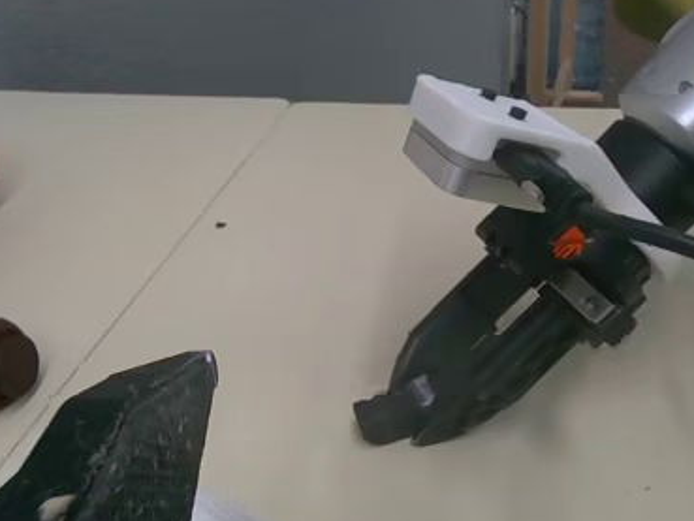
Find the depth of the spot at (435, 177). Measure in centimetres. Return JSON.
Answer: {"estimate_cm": 22.0}
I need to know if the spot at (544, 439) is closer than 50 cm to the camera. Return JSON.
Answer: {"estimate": true}
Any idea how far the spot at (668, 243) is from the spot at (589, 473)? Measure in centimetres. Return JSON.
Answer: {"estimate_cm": 8.7}
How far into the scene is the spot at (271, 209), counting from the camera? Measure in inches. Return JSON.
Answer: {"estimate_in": 17.3}
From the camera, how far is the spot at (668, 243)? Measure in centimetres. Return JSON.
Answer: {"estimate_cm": 21.4}
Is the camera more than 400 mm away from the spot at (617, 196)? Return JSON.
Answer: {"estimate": false}
